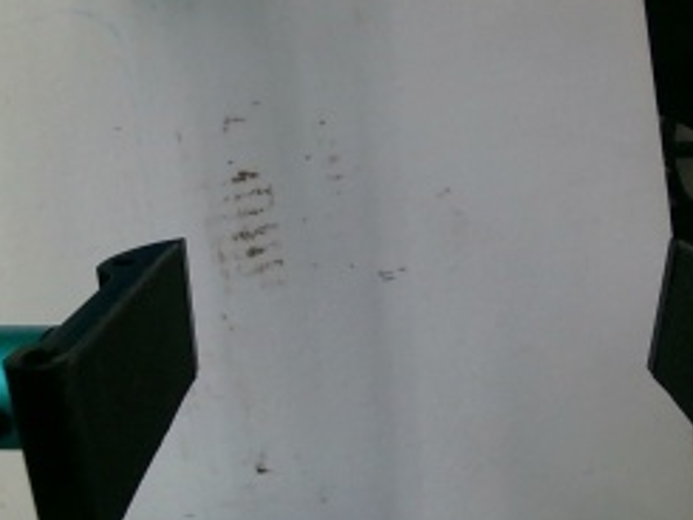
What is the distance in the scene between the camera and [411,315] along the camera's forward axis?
1.183 feet

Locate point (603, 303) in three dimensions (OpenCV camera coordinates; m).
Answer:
(0.147, 0.025, 0.344)

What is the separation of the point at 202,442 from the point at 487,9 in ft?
1.013

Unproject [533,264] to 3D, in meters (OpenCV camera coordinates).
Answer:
(0.107, 0.002, 0.348)

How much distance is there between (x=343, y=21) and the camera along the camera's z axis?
354mm

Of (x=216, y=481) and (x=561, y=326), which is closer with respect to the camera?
(x=561, y=326)

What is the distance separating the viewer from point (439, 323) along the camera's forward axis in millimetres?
359

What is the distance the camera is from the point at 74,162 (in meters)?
0.386

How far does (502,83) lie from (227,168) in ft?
0.548

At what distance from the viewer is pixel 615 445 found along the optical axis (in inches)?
13.75

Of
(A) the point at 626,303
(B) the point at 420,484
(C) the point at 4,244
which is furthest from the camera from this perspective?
(C) the point at 4,244

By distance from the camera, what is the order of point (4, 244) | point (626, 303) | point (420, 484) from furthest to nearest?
point (4, 244), point (420, 484), point (626, 303)

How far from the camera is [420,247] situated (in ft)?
1.171

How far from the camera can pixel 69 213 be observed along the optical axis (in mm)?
389

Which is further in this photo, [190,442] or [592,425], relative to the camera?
[190,442]

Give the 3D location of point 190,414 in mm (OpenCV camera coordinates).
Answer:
(-96, 96, 386)

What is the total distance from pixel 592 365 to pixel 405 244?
0.128m

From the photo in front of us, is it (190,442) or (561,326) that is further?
(190,442)

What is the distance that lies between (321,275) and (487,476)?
0.510 feet

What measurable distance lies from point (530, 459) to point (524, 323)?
81 millimetres

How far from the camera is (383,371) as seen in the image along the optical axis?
0.366 meters

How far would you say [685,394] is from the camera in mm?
96

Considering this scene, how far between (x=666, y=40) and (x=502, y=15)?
0.175 metres
